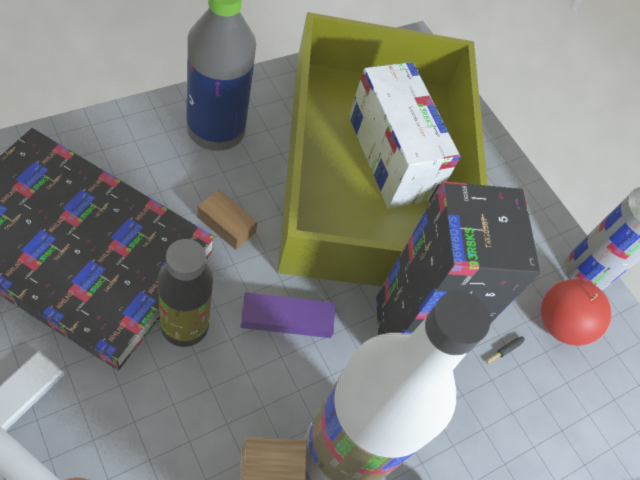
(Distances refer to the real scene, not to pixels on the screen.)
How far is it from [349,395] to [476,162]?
1.187 ft

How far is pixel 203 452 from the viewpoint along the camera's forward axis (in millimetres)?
586

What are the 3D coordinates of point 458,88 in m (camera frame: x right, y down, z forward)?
(0.166, -0.181, 0.812)

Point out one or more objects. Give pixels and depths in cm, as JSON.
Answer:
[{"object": "plug", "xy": [507, 348], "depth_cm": 67.9}, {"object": "bottle", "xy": [394, 394], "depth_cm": 40.9}]

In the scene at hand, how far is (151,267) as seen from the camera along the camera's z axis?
2.085 ft

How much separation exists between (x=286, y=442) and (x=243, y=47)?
35.9 cm

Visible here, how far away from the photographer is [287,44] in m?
2.065

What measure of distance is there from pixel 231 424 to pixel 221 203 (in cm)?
22.0

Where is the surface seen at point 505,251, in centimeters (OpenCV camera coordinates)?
(13.5, 0.8, 49.3)

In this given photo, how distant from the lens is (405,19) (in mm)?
2217

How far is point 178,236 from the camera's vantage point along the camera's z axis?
657 millimetres

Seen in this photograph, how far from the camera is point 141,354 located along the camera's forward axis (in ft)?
2.032

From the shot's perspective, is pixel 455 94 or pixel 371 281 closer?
pixel 371 281

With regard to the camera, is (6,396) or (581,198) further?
(581,198)

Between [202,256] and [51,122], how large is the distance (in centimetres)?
31.4

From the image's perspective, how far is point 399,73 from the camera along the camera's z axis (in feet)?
2.425

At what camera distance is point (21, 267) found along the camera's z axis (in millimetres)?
613

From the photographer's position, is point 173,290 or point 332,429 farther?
point 173,290
